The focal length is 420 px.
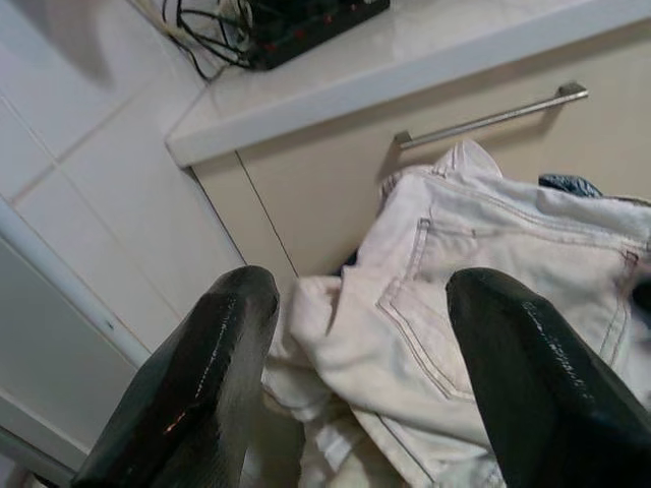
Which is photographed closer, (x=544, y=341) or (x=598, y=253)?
(x=544, y=341)

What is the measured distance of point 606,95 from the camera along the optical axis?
1.410 ft

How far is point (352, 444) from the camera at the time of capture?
0.266 meters

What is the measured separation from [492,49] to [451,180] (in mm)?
147

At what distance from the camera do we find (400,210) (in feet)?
1.142

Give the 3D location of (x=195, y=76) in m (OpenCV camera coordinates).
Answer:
(-0.189, -0.239, 0.581)

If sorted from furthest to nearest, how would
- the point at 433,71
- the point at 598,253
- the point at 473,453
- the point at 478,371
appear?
the point at 433,71, the point at 598,253, the point at 473,453, the point at 478,371

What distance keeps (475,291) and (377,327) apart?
0.185 meters

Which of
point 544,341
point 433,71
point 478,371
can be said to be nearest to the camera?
point 544,341

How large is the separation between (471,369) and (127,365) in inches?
12.65

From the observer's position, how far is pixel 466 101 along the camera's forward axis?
1.430ft

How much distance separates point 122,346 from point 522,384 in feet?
1.052

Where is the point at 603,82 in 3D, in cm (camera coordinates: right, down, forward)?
(28.4, -16.8, 42.1)

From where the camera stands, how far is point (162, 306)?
36.2 cm

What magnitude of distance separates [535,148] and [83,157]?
17.94 inches

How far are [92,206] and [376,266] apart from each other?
0.221 meters

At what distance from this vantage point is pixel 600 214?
30.2 centimetres

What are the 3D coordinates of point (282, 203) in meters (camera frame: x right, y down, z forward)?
(-0.060, -0.053, 0.530)

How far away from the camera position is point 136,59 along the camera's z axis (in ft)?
1.421

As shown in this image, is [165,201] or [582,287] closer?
[582,287]

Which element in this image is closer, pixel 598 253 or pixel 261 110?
pixel 598 253

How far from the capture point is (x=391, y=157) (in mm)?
481

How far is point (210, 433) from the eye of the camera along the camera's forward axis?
0.199 feet
